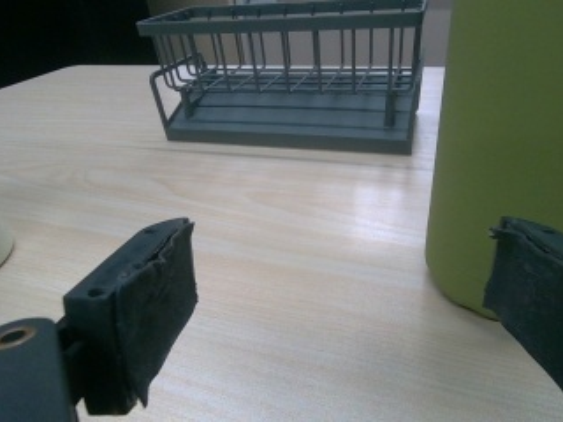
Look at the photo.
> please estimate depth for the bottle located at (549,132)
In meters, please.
Approximately 0.116 m
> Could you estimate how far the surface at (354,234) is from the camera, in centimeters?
Approximately 22.9 cm
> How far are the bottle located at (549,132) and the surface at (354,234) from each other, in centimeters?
Approximately 12.7 cm
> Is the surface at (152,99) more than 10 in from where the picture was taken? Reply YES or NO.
YES
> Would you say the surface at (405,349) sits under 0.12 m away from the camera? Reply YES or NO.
NO
